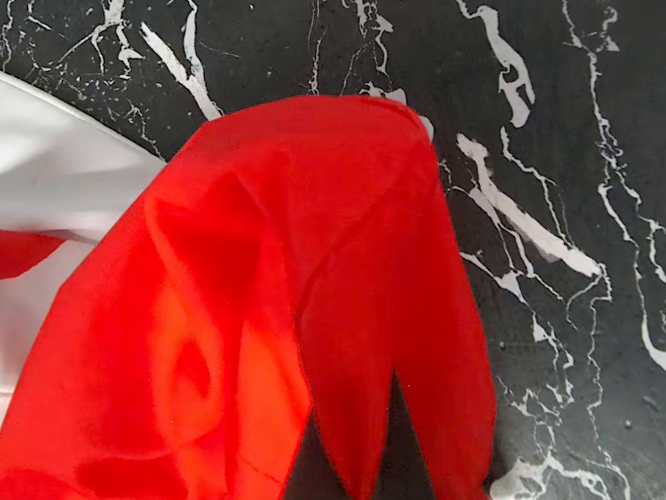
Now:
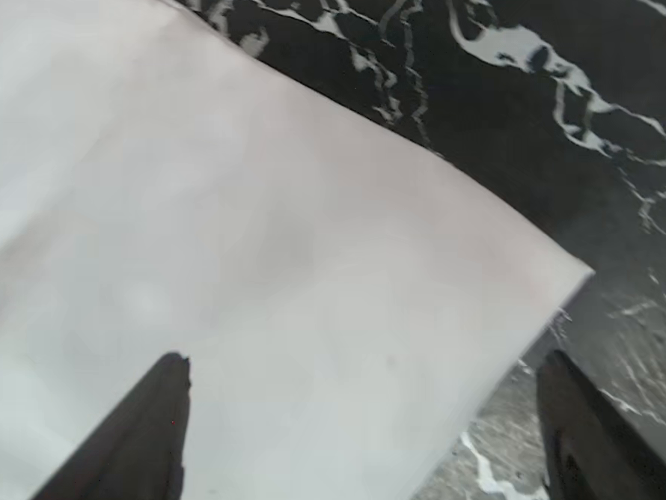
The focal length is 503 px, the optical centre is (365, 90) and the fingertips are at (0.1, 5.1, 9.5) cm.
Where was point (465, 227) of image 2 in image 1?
out of view
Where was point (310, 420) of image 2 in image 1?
out of view
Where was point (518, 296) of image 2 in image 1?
out of view
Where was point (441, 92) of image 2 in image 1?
[620, 393]
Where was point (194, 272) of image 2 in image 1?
out of view
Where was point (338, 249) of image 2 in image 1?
out of view
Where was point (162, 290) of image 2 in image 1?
out of view
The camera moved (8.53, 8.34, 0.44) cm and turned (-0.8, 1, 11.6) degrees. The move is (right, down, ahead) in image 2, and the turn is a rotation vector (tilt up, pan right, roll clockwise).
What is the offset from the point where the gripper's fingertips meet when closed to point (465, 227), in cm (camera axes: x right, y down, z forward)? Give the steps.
In image 1: out of view, so can't triangulate
Depth ≈ 15.7 cm
Right of the camera ≈ 3.1 cm
Down from the camera ≈ 4.0 cm
Offset = (right, down, depth) - fingertips = (3.1, 4.0, 15.7) - (0.1, 5.1, 9.5) = (3.0, -1.1, 6.2) cm
Between the fingers? no
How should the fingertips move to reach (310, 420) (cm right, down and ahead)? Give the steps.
In image 1: out of view, so can't triangulate
Depth ≈ 15.2 cm
Right of the camera ≈ -1.6 cm
Down from the camera ≈ 9.3 cm
Offset = (right, down, depth) - fingertips = (-1.6, 9.3, 15.2) - (0.1, 5.1, 9.5) = (-1.7, 4.2, 5.7) cm
Between the fingers? no
